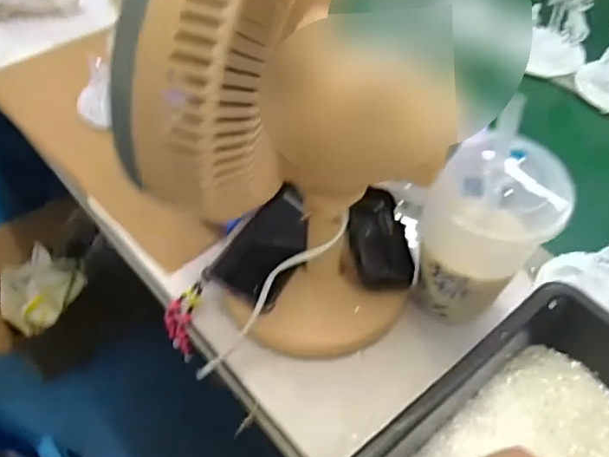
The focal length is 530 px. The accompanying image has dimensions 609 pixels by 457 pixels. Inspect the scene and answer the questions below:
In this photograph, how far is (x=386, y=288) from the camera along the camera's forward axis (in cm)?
51.7

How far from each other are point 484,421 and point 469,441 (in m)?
0.023

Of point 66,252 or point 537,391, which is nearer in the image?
point 537,391

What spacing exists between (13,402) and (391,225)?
109.5cm

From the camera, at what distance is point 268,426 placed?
1.548 ft

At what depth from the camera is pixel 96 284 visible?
1318mm

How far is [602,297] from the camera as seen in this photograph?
0.515m

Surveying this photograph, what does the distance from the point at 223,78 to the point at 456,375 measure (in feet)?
0.864

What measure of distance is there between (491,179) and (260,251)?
1.199 ft

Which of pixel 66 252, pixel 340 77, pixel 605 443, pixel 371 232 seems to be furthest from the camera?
pixel 66 252

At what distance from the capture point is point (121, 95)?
1.001ft

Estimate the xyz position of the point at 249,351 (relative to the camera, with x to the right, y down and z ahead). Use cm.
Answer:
(-5.0, 11.1, 49.4)

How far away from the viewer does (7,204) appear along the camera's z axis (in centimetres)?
121.4

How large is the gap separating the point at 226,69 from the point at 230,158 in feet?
0.192

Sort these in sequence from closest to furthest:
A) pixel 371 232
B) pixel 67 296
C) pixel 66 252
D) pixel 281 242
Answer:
1. pixel 371 232
2. pixel 281 242
3. pixel 67 296
4. pixel 66 252

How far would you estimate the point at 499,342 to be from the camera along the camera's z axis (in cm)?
40.1

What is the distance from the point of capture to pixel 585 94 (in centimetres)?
75.1

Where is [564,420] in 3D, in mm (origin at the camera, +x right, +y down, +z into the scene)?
(208, 152, 438)

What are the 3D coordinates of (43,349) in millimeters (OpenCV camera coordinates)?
(-599, 273, 1247)

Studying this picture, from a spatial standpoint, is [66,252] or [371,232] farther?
[66,252]

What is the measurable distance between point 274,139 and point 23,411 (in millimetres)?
1173

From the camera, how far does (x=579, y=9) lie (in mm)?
768

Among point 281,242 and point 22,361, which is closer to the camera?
point 281,242
